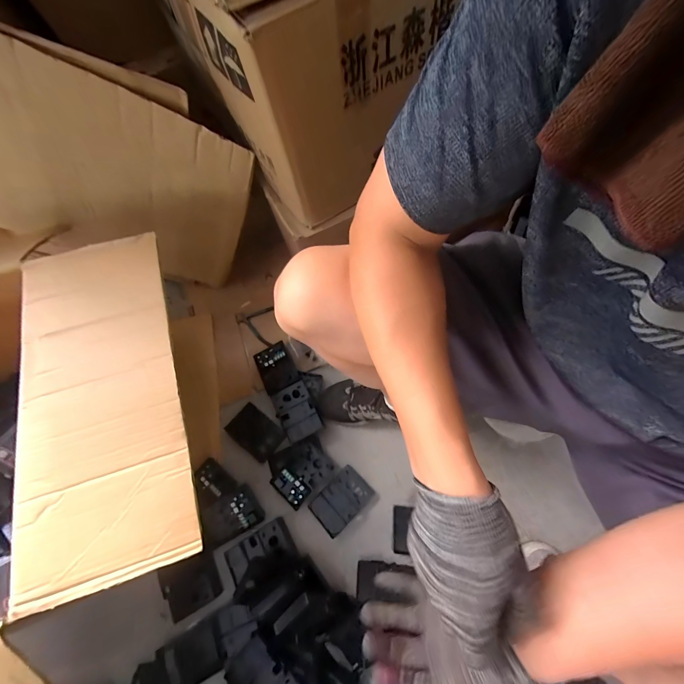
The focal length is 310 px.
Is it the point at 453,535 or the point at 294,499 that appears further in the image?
the point at 294,499

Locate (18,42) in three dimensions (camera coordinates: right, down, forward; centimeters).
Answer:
(-46.3, -42.9, 45.1)

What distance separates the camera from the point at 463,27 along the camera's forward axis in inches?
7.13

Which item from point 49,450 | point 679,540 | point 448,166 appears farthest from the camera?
point 49,450

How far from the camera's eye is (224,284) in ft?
2.951

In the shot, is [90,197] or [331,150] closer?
[331,150]

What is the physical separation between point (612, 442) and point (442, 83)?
391 mm

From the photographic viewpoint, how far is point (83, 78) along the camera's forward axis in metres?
0.480

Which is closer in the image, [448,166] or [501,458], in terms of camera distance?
[448,166]

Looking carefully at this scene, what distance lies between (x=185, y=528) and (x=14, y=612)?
20.3cm

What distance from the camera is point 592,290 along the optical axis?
259 millimetres

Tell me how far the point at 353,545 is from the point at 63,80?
3.122 feet

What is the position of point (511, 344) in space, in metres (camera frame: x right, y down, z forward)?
(0.204, 0.003, 0.379)

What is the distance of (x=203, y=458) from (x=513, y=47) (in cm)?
80.4

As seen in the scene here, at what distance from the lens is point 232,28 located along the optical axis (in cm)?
33.2

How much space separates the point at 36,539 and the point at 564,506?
2.899ft

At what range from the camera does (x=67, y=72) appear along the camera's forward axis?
1.555ft

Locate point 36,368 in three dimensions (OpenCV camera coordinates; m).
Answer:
(-0.460, 0.040, 0.475)

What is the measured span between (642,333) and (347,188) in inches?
18.76

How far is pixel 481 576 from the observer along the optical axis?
0.761 ft

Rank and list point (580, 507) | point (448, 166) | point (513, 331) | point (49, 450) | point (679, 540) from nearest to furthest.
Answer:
1. point (448, 166)
2. point (679, 540)
3. point (513, 331)
4. point (49, 450)
5. point (580, 507)

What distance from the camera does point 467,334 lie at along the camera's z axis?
0.381 m

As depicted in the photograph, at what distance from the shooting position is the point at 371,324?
284 millimetres
